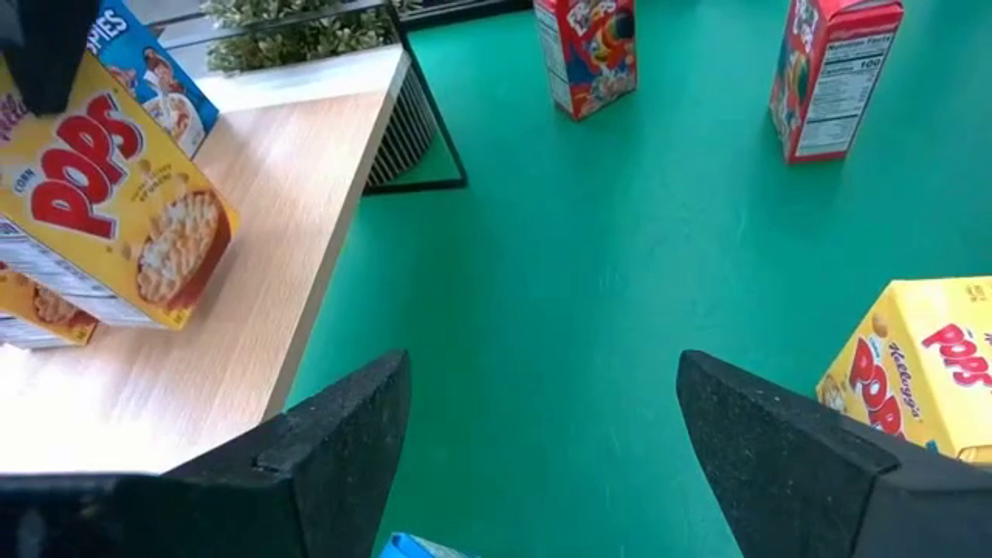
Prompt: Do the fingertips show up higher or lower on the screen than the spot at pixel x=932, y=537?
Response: higher

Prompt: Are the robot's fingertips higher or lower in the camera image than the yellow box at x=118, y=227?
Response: lower

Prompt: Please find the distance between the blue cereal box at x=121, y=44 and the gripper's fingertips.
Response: about 338 mm

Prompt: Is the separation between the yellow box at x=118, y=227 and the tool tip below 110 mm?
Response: no

